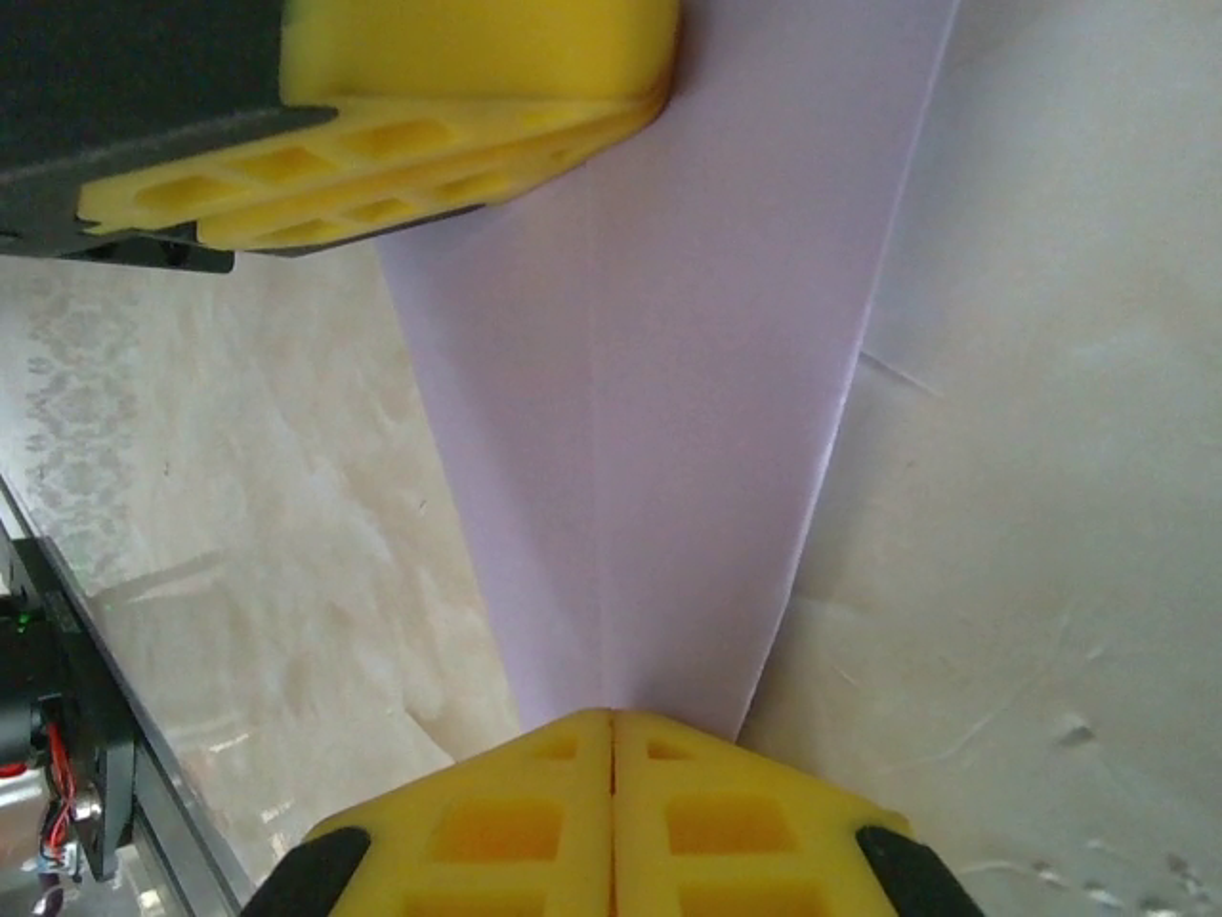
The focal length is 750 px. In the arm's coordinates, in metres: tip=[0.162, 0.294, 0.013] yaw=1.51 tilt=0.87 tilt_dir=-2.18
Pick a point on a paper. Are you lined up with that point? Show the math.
Paper: at (650, 381)
Going straight down, the gripper lands at: (646, 738)
Gap right in the picture ≈ 0.000 m
Gap up in the picture ≈ 0.045 m
Picture right, in the arm's axes = (cos(yaw), sin(yaw)) = (cos(1.51), sin(1.51)) = (0.061, 0.998)
Picture up, in the arm's axes = (-sin(yaw), cos(yaw)) = (-0.998, 0.061)
Move = gap right × picture right + gap up × picture up = 0.000 × (0.061, 0.998) + 0.045 × (-0.998, 0.061) = (-0.045, 0.003) m
Goal = tip + move = (0.162, 0.294) + (-0.045, 0.003) = (0.117, 0.297) m
Distance to move = √((-0.045)² + 0.003²) = 0.045 m
Lined up (within 0.02 m)? 0.045 ≥ 0.02, so no
